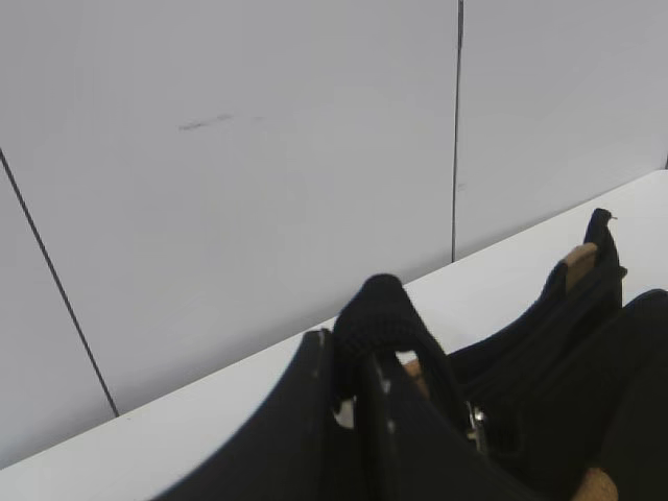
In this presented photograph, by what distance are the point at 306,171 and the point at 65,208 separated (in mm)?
191

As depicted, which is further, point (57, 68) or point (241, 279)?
point (241, 279)

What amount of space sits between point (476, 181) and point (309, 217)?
204mm

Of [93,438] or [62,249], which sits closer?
[62,249]

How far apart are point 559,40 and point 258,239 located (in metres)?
0.372

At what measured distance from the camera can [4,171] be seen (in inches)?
13.49

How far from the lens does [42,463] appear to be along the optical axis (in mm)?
408

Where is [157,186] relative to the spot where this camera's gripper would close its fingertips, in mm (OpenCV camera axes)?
(-139, -71, 275)

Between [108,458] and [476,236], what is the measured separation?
43.4 centimetres

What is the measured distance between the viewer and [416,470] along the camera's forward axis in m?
0.068

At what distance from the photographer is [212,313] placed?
47.1 cm

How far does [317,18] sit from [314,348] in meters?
0.354

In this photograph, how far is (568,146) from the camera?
0.615 metres

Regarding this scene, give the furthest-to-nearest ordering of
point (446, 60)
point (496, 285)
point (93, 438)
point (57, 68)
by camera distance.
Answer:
point (496, 285), point (446, 60), point (93, 438), point (57, 68)

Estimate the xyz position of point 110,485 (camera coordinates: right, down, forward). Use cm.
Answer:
(-16.7, 18.8, 38.6)

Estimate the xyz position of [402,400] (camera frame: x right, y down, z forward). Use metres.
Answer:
(0.012, 0.028, 0.087)

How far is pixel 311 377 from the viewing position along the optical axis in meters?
0.094

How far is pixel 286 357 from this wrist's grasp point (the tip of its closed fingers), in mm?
375

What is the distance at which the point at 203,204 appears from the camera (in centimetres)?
42.0

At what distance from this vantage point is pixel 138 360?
0.452 m

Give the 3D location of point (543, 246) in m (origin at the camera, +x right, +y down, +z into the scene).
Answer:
(0.241, 0.016, 0.594)

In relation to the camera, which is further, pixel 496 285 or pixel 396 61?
pixel 496 285

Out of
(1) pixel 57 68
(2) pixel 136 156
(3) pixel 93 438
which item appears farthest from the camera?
(3) pixel 93 438

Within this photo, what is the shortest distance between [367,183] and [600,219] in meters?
0.230

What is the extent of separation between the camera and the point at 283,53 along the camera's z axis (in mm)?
401

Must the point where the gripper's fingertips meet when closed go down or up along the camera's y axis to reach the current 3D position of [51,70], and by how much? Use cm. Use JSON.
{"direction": "up", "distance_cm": 14.0}

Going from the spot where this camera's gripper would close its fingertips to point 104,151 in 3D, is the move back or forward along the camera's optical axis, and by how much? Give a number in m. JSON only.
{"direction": "forward", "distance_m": 0.247}
